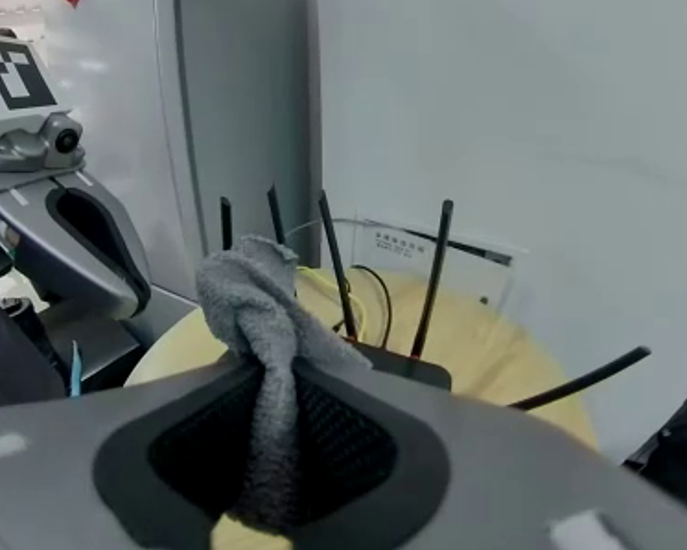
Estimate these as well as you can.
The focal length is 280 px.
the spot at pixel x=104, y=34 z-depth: 24.2 cm.
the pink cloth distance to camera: No pink cloth visible.
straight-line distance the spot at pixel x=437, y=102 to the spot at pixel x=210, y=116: 40.1 cm.
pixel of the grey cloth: x=256, y=306
